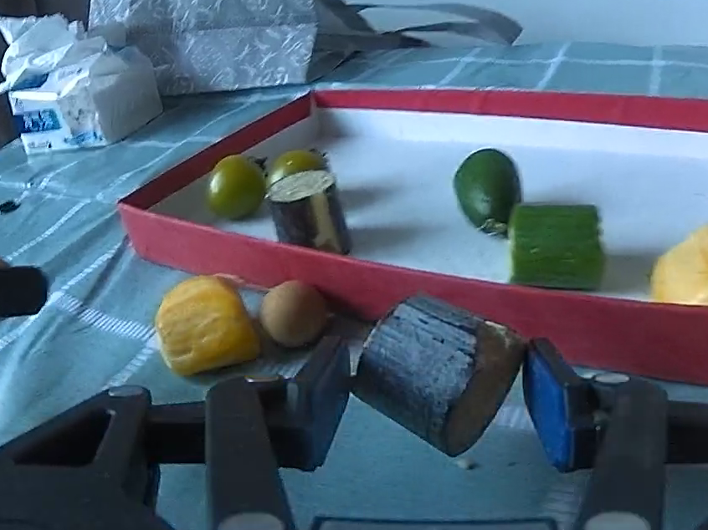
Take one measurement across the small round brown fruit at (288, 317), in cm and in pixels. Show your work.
True span ≈ 2.5 cm
Edge pixels: (265, 329), (323, 300)
Span in pixels = sqrt((323 - 265)^2 + (329 - 300)^2) = 65 px
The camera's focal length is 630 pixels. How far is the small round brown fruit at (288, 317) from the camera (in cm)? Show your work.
Depth = focal length * true span / span in pixels = 630 * 2.5 / 65 = 24.2 cm
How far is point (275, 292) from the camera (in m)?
0.233
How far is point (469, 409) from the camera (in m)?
0.122
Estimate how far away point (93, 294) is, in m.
0.286
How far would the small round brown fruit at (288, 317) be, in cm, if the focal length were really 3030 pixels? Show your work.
Depth = focal length * true span / span in pixels = 3030 * 2.5 / 65 = 116.5 cm
